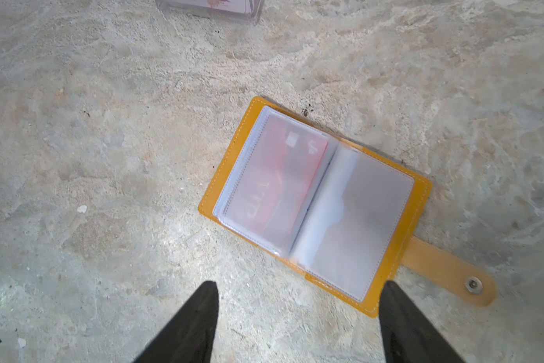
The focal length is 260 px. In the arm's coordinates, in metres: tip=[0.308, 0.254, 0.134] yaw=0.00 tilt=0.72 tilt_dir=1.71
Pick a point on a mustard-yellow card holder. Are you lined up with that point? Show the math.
Mustard-yellow card holder: pixel (417, 195)
Spot straight below the gripper: (307, 253)
Gap right in the picture ~ 0.084 m
Gap up in the picture ~ 0.040 m
Picture right, in the arm's axes = (cos(yaw), sin(yaw)) = (cos(0.00), sin(0.00)) = (1.000, 0.000)
Picture up, in the arm's axes = (-sin(yaw), cos(yaw)) = (0.000, 1.000)
Move = gap right * picture right + gap up * picture up = 0.084 * (1.000, 0.000) + 0.040 * (0.000, 1.000) = (0.084, 0.040) m
New position = tip + move = (0.308, 0.254) + (0.084, 0.040) = (0.392, 0.294) m
Distance to move = sqrt(0.084**2 + 0.040**2) = 0.093 m
Lined up (within 0.02 m)? 0.093 >= 0.02, so no
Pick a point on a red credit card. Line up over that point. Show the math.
Red credit card: pixel (276, 185)
Spot straight below the gripper: (307, 253)
Gap right in the picture ~ -0.024 m
Gap up in the picture ~ 0.048 m
Picture right, in the arm's axes = (cos(yaw), sin(yaw)) = (cos(0.00), sin(0.00)) = (1.000, 0.000)
Picture up, in the arm's axes = (-sin(yaw), cos(yaw)) = (0.000, 1.000)
Move = gap right * picture right + gap up * picture up = -0.024 * (1.000, 0.000) + 0.048 * (0.000, 1.000) = (-0.024, 0.048) m
New position = tip + move = (0.308, 0.254) + (-0.024, 0.048) = (0.284, 0.302) m
Distance to move = sqrt((-0.024)**2 + 0.048**2) = 0.054 m
Lined up before moving (within 0.02 m)? 0.054 >= 0.02, so no
